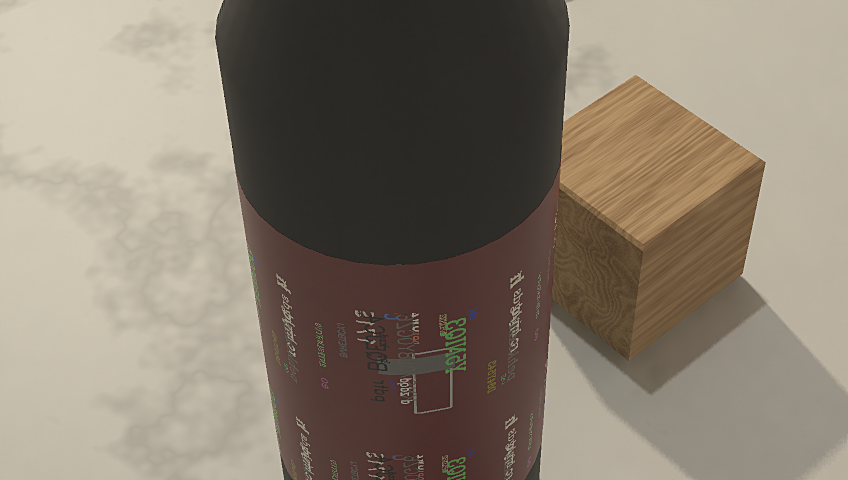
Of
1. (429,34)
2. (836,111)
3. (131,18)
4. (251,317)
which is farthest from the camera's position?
(131,18)

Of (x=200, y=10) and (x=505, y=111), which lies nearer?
(x=505, y=111)

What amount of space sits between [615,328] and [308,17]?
0.742ft

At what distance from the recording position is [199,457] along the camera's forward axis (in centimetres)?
47.6

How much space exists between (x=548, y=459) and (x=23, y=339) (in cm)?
18.0

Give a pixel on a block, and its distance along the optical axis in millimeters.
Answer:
(648, 215), 465 millimeters

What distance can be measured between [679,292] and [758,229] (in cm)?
5.9

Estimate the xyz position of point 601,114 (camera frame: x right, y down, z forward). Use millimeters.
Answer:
(58, -41, 495)

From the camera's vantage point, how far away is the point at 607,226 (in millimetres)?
465

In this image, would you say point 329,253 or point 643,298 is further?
point 643,298

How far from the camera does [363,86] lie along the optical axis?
297mm

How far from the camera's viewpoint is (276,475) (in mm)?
471

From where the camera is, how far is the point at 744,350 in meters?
0.50

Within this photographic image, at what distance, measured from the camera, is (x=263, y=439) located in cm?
48.0

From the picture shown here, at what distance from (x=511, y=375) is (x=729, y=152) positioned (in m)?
0.14

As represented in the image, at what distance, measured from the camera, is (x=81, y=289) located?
52.3cm

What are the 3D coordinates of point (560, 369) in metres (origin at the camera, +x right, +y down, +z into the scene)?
(0.044, 0.042, 0.496)

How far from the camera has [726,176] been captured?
47.5cm
